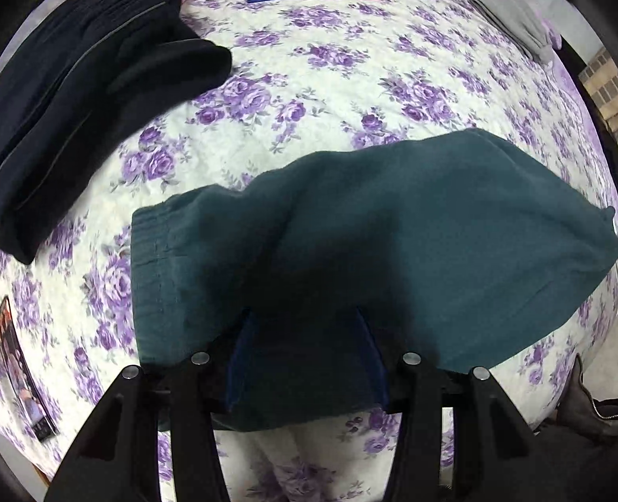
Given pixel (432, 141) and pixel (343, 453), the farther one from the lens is pixel (432, 141).
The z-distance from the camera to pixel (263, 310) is 108 mm.
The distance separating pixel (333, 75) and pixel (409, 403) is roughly 213 mm.
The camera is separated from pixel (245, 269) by 105 mm.
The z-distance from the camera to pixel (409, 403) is 57 mm.
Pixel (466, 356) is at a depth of 116 mm.
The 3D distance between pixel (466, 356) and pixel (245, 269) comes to 138 mm.
